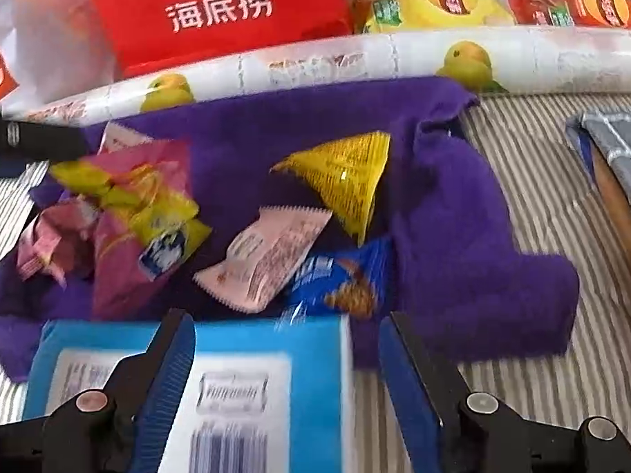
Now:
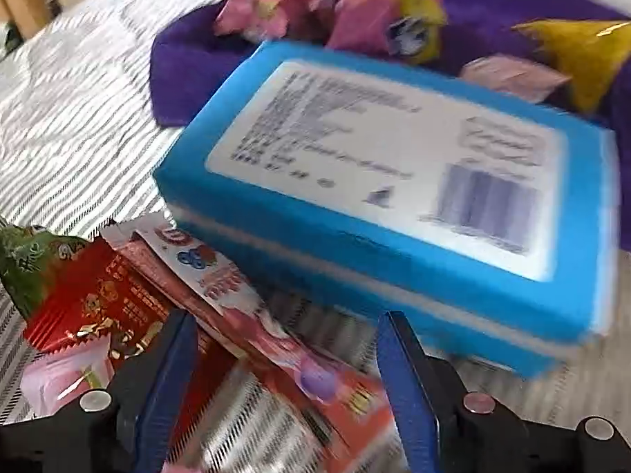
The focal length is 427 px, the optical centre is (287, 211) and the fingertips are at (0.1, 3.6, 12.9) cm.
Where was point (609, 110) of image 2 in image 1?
[388, 223]
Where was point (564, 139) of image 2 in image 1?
[292, 362]
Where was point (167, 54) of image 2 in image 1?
out of view
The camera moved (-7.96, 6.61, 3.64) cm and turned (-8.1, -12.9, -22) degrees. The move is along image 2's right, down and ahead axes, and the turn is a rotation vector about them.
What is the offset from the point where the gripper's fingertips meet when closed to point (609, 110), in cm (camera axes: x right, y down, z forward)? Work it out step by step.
In image 1: (388, 223)
Lens distortion: too large to triangulate
Estimated depth ≈ 20.0 cm
Right of the camera ≈ 19.7 cm
Down from the camera ≈ -6.2 cm
Offset = (right, down, depth) - fingertips = (19.7, -6.2, 20.0) - (0.1, 3.6, 12.9) = (19.6, -9.8, 7.1) cm
Would closing now pinch that exact spot? no
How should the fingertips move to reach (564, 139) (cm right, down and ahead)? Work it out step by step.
In image 1: (292, 362)
Lens distortion: too large to triangulate
Estimated depth ≈ 12.9 cm
Right of the camera ≈ 10.0 cm
Down from the camera ≈ -2.6 cm
Offset = (right, down, depth) - fingertips = (10.0, -2.6, 12.9) - (0.1, 3.6, 12.9) = (9.9, -6.2, 0.0) cm
Would closing now pinch that exact spot? no
